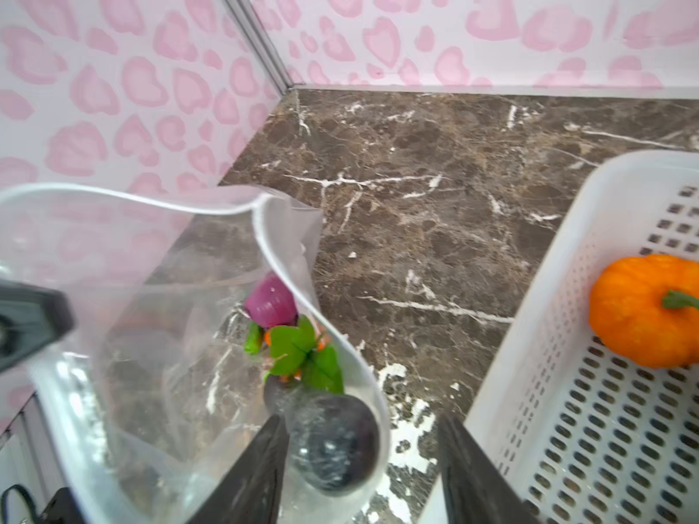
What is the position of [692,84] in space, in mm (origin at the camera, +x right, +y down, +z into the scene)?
(384, -186, 315)

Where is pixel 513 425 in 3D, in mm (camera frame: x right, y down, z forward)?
(114, 106, 200)

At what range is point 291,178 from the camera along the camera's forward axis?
0.51 meters

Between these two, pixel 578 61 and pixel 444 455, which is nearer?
pixel 444 455

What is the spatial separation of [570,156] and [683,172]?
0.16 meters

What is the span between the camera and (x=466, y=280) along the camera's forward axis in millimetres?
312

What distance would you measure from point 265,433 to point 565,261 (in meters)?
0.20

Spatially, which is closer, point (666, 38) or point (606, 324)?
point (606, 324)

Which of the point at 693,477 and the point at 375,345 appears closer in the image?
the point at 693,477

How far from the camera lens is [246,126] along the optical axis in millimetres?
682

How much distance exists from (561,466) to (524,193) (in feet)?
0.81

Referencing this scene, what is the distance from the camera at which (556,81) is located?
38.9 centimetres

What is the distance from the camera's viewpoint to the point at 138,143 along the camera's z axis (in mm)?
541

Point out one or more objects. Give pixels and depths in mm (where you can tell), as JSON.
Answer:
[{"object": "zipper", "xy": [259, 218]}, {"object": "pumpkin", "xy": [663, 308], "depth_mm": 190}]

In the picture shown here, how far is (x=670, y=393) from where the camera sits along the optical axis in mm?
207

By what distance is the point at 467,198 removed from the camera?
35.5 centimetres

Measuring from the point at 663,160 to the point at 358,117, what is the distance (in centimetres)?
41.7

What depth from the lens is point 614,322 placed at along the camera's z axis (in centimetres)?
20.2
